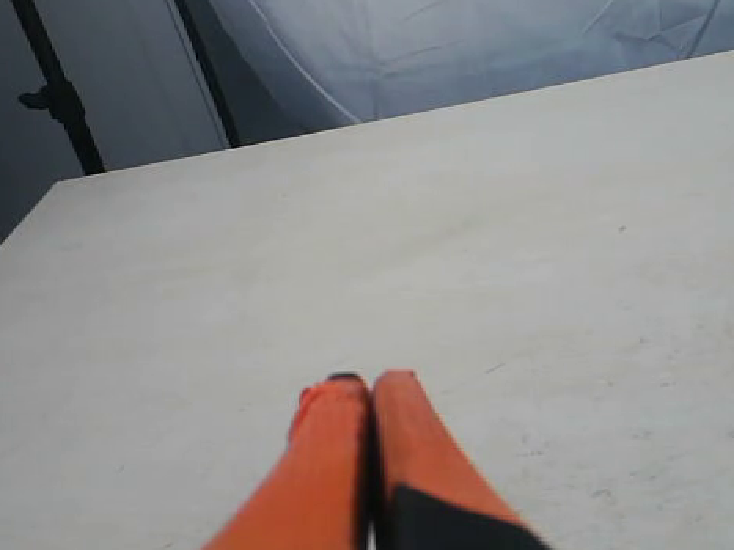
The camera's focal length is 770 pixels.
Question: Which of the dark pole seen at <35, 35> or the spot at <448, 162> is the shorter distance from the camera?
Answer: the spot at <448, 162>

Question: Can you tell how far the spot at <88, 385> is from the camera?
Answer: 47.6 centimetres

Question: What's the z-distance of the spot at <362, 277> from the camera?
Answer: 50.9 centimetres

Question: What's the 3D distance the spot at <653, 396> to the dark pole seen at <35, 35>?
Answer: 68.0 centimetres

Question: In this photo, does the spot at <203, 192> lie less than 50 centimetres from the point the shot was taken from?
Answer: no

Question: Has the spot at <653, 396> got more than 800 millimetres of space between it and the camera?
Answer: no

